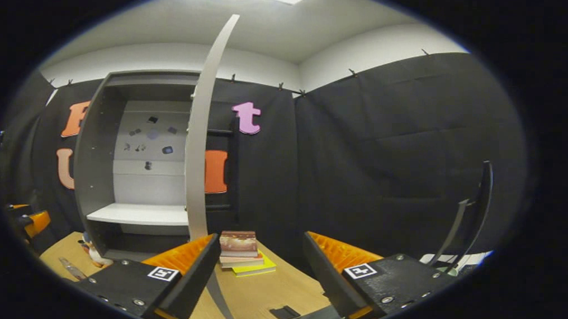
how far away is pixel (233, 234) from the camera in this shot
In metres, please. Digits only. 0.696
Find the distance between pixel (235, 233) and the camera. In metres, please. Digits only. 0.710
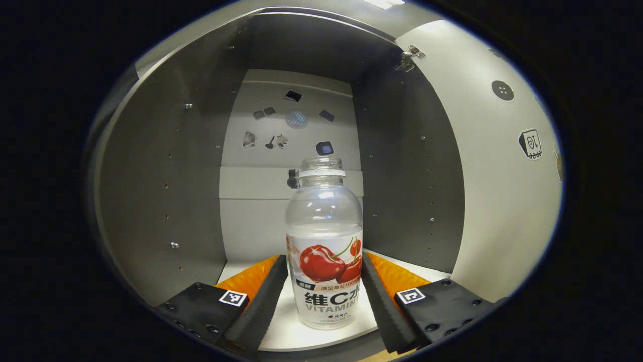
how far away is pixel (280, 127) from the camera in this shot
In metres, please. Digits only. 0.366
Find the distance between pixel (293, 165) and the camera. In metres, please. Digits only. 0.365
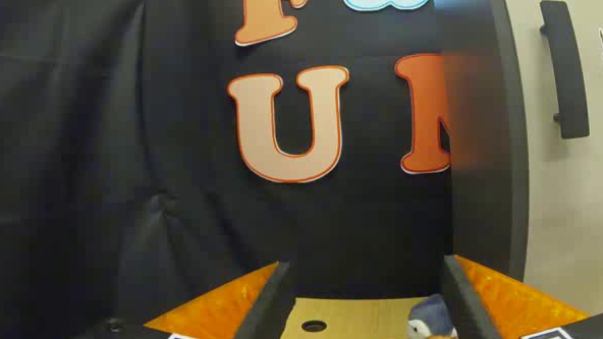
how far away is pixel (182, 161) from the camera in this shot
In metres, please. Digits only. 0.863
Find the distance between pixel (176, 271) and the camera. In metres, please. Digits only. 0.858
